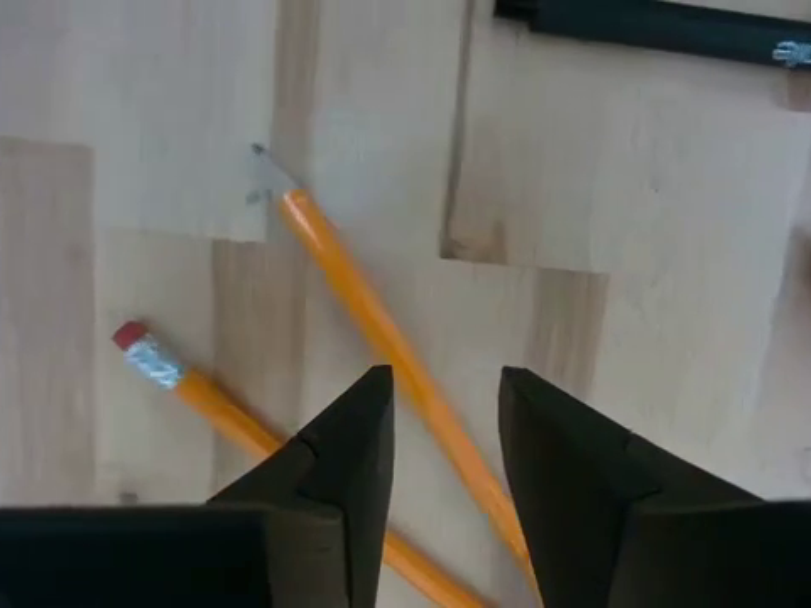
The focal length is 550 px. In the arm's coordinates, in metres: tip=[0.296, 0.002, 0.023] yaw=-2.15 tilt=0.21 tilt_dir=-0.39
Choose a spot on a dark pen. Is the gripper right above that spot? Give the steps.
Dark pen: at (693, 34)
Where the gripper would land: (450, 350)
Gap right in the picture: about 0.054 m
Gap up in the picture: about 0.076 m
Picture right, in the arm's axes = (cos(yaw), sin(yaw)) = (cos(-2.15), sin(-2.15)) = (-0.547, -0.837)
Picture up, in the arm's axes = (-sin(yaw), cos(yaw)) = (0.837, -0.547)
Move = gap right * picture right + gap up * picture up = 0.054 * (-0.547, -0.837) + 0.076 * (0.837, -0.547) = (0.034, -0.087) m
Goal = tip + move = (0.296, 0.002) + (0.034, -0.087) = (0.330, -0.085) m
Distance to move = sqrt(0.034^2 + (-0.087)^2) = 0.093 m
Lined up (within 0.02 m)? 0.093 >= 0.02, so no
